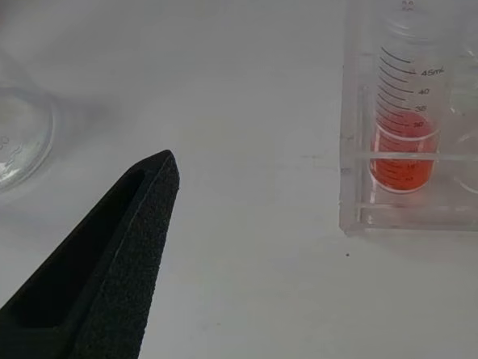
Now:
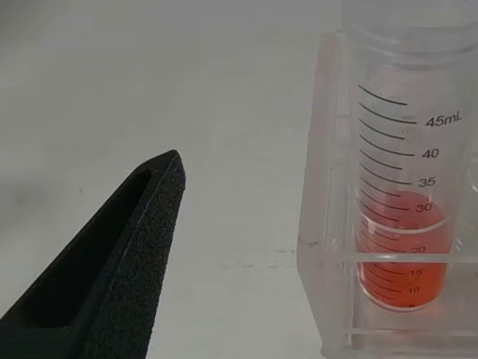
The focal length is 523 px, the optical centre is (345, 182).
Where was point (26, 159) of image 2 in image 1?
[90, 82]
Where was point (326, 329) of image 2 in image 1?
[342, 210]
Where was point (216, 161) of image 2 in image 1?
[249, 86]
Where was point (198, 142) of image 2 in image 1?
[232, 71]
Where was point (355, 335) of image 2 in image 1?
[363, 210]
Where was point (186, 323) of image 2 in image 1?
[237, 206]
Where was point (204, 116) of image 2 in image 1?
[236, 49]
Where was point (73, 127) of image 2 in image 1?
[125, 56]
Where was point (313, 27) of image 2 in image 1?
out of view
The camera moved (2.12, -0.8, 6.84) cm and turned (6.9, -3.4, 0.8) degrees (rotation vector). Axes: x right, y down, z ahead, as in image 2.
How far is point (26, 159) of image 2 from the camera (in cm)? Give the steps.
In image 1: (90, 82)
Lens distortion: small
Corrected for the turn = (90, 82) rotated by (-6.9, 3.4, -0.8) degrees = (130, 151)
Shift in x = 130 - 26 = 104 px
Pixels from centre = 130 - 345 = -215 px
Depth = (focal length × move right - pixels from centre × move ahead) / shift = (523 × 2.12 - (-215) × 6.84) / 104 = (1108.76 - (-1470.6)) / 104 = 2579.36 / 104 = 24.8 cm
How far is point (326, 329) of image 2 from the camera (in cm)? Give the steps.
In image 1: (342, 210)
Lens distortion: small
Corrected for the turn = (342, 210) rotated by (-6.9, 3.4, -0.8) degrees = (374, 274)
Shift in y = 274 - 329 = -55 px
Pixels from centre = 274 - 182 = 92 px
Depth = (focal length × move down - pixels from centre × move ahead) / shift = (523 × (-0.8) - 92 × 6.84) / (-55) = (-418.4 - 629.28) / (-55) = -1047.68 / (-55) = 19.0 cm
